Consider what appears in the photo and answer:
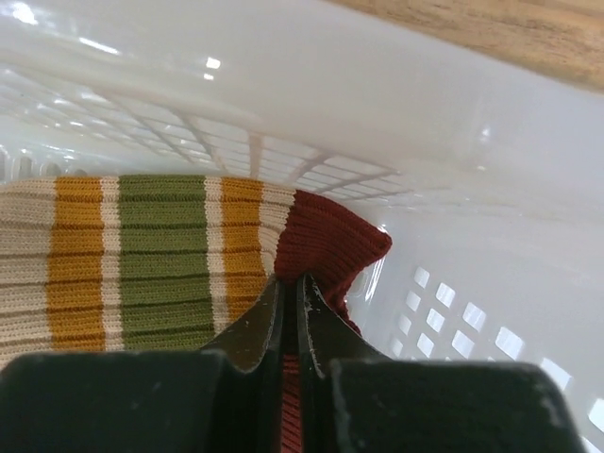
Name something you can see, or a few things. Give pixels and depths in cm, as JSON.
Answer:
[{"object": "striped sock", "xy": [161, 256], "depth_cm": 13.7}]

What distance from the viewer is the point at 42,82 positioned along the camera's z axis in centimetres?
12.2

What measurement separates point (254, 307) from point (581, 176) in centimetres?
14.4

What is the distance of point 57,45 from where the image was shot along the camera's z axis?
119 millimetres

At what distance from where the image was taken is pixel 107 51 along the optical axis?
12.1 cm

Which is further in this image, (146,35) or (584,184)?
(584,184)

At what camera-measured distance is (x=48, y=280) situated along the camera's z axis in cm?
13.0

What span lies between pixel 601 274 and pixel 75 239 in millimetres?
222

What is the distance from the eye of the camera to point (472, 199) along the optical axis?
15.5cm

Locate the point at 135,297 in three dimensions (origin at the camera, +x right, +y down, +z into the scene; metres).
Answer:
(-0.061, 0.025, 0.136)

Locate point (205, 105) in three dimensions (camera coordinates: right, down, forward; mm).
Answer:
(-34, -44, 131)

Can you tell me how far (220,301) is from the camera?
14.2cm

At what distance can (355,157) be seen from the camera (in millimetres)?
144

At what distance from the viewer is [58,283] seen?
13.1 cm

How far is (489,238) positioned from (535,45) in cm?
8.1

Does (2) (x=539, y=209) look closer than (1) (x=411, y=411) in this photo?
No

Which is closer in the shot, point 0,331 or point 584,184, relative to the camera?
point 0,331

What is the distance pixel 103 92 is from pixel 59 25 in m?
0.022
